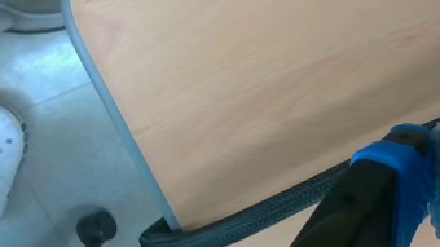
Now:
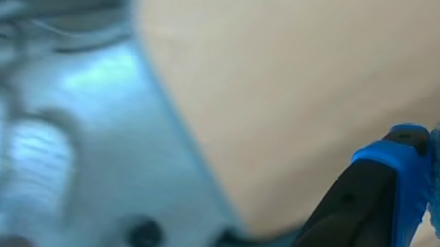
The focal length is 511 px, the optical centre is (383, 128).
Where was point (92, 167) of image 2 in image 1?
[42, 153]
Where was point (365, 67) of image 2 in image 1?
[306, 60]
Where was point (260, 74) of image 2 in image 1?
[199, 61]
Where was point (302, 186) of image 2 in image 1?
[238, 178]
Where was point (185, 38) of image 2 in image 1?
[121, 20]
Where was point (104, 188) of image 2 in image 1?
[54, 175]
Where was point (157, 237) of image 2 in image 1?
[110, 228]
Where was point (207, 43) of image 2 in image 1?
[144, 27]
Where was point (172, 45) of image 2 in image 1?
[107, 27]
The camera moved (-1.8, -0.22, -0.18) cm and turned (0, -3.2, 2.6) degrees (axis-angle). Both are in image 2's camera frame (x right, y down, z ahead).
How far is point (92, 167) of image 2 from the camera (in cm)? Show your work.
Match in image 1: (42, 153)
Lens distortion: small
Without the rotation = (42, 153) rotated by (0, 3.2, -2.6) degrees = (83, 166)
Disparity in x = 83 − 92 = -9 px, too small to triangulate
Depth ≈ 108.0 cm
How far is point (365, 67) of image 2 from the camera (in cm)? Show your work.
Match in image 1: (306, 60)
Lens distortion: small
Without the rotation = (306, 60) rotated by (0, 3.2, -2.6) degrees = (332, 63)
Disparity in x = 332 − 365 = -33 px
Pixels from centre = 332 − 383 = -51 px
Depth = (focal length × move right − pixels from centre × move ahead) ÷ disparity = (511 × (-1.8) − (-51) × (-0.18)) ÷ (-33) = (-919.8 − 9.18) ÷ (-33) = -928.98 ÷ (-33) = 28.2 cm
